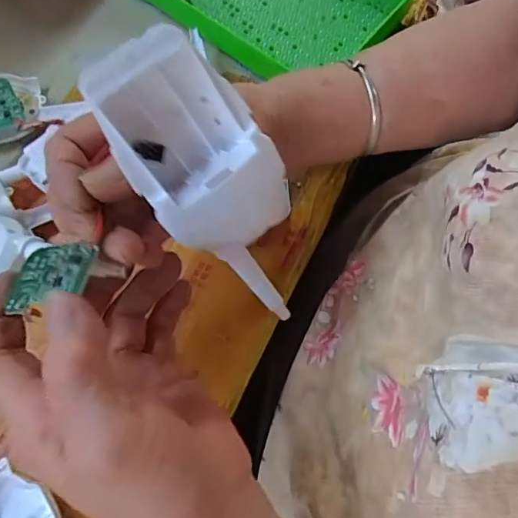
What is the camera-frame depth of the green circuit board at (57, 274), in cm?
21.1
